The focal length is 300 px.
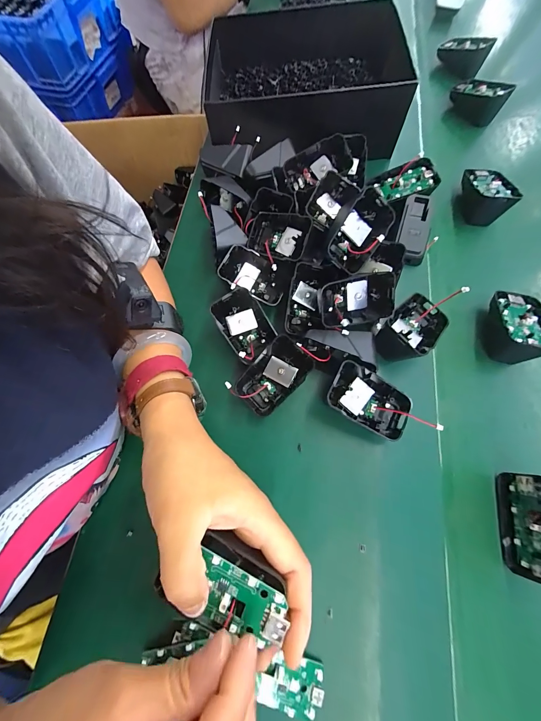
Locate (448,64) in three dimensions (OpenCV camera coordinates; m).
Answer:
(0.276, -0.465, 0.443)

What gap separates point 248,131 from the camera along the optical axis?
32.1cm

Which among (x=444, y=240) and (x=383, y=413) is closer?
(x=383, y=413)

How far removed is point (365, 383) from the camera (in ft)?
0.89

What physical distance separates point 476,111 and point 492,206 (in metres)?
0.18

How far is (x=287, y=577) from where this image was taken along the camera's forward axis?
172 millimetres

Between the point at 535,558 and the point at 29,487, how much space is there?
1.122 feet

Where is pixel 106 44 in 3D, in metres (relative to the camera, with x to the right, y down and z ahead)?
(-0.493, -0.953, 0.779)

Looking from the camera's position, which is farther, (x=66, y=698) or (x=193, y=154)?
(x=193, y=154)

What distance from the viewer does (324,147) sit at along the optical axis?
12.22 inches

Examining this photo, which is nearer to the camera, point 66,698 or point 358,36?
point 66,698

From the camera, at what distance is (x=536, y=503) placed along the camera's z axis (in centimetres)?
24.5

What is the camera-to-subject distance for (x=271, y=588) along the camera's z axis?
0.17 m

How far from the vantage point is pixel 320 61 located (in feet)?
1.26

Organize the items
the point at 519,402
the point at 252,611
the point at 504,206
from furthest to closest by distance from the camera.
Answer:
the point at 504,206
the point at 519,402
the point at 252,611

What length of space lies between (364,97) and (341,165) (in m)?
0.07

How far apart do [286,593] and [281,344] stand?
168mm

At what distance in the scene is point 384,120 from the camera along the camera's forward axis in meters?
0.33

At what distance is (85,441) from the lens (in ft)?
0.59

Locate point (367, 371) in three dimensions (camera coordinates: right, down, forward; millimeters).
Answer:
(81, 7, 261)

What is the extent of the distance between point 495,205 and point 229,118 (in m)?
0.31

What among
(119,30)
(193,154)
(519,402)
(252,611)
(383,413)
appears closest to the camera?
(252,611)

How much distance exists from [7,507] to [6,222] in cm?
14.7
